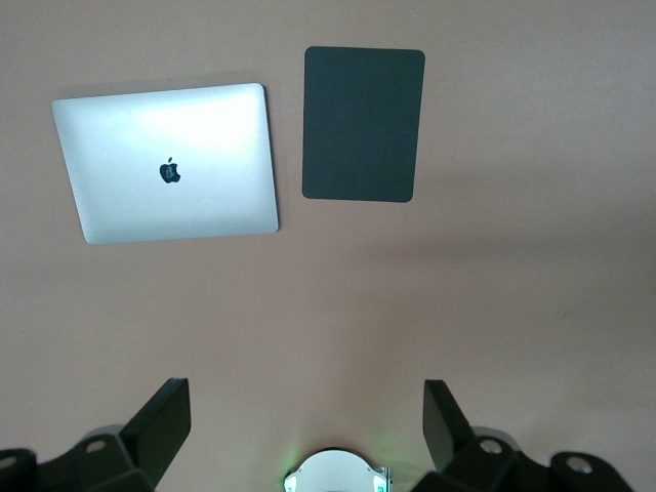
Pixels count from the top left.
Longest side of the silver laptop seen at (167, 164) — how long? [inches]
12.2
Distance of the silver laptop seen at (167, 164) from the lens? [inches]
22.8
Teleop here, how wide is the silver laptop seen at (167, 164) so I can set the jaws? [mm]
213
